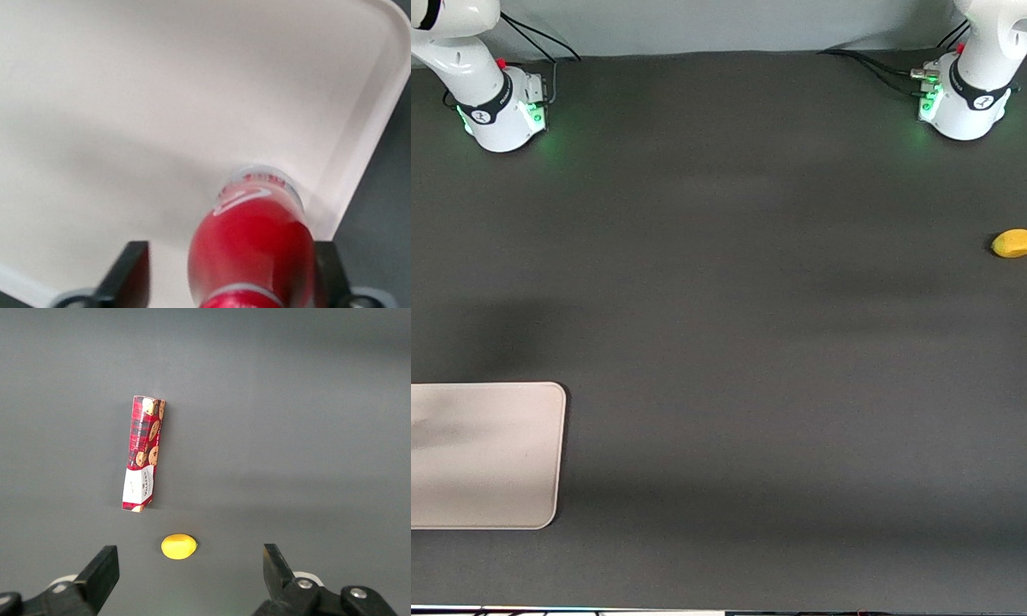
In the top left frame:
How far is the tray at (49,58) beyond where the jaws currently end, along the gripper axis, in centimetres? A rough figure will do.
14
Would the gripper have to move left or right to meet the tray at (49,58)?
left
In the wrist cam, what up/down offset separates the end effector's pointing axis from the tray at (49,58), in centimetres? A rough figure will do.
7 up
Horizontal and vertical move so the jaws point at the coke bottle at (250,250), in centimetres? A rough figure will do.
1 to the right, 1 up
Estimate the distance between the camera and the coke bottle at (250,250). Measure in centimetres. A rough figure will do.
14
